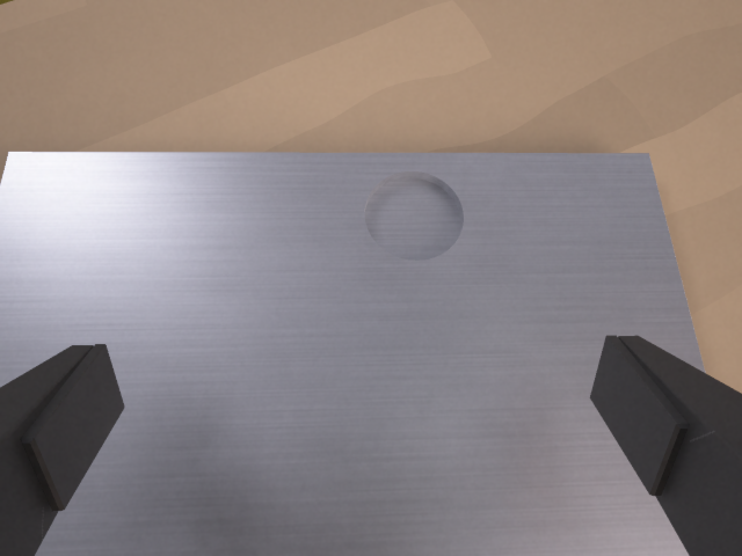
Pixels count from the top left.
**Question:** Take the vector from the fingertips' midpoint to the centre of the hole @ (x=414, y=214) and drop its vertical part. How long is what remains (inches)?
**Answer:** 2.1

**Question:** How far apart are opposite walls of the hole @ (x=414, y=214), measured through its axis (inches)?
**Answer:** 1.1

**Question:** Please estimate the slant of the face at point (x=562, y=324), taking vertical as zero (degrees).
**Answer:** 90

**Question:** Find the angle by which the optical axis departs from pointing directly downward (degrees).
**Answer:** 20

